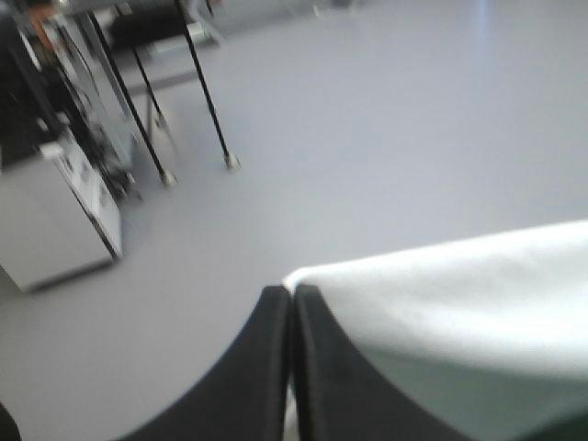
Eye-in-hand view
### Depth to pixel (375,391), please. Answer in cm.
7.1 centimeters.

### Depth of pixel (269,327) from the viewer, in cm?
9.2 centimeters.

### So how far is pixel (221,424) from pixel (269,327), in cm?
3.2 centimeters.

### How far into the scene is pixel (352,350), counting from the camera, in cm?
8.5 centimeters.

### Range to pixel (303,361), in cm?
8.5 centimeters.

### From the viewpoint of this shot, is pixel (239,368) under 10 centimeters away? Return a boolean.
True

